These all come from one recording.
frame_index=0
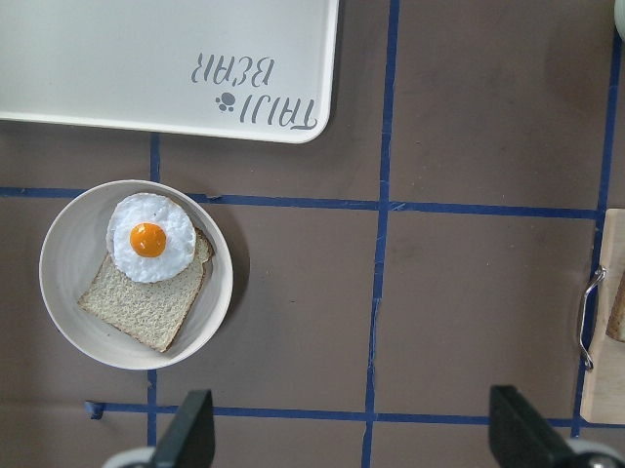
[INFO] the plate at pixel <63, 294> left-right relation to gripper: Left.
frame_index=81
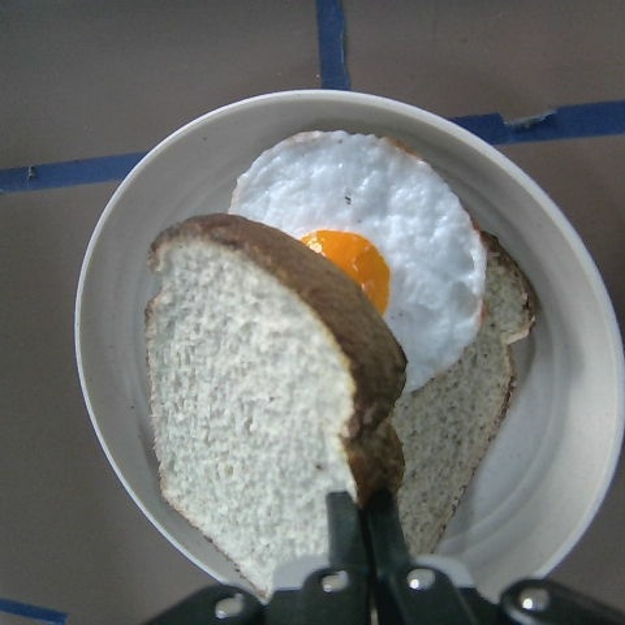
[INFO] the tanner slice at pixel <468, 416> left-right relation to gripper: Right.
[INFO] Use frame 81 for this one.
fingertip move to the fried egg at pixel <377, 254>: 0.7 centimeters right, 7.2 centimeters up, 3.7 centimeters forward.
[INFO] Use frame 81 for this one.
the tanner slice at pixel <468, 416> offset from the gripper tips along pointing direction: 4.6 centimeters.
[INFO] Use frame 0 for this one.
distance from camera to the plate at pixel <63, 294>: 47.8 centimeters.
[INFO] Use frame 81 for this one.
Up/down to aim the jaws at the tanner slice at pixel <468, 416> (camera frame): Up.
